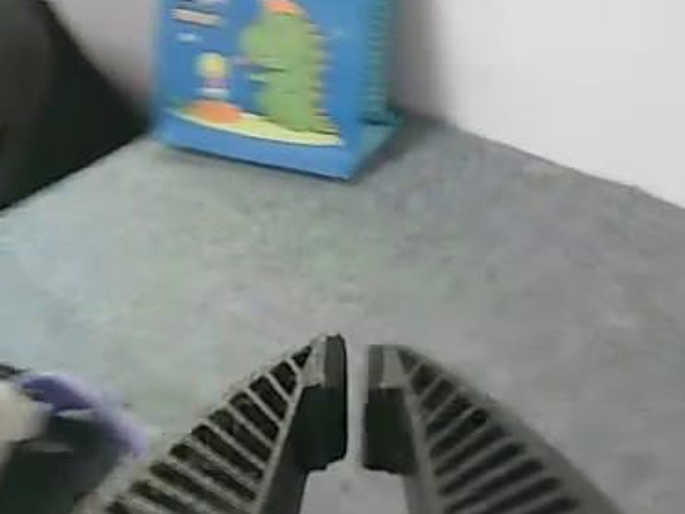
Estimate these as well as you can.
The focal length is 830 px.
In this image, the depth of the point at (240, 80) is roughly 0.626 meters.
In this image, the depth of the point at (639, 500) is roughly 0.377 meters.
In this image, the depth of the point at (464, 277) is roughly 0.503 meters.
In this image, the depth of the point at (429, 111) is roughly 0.647 meters.
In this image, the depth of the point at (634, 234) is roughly 0.501 meters.
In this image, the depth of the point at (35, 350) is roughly 0.531 meters.
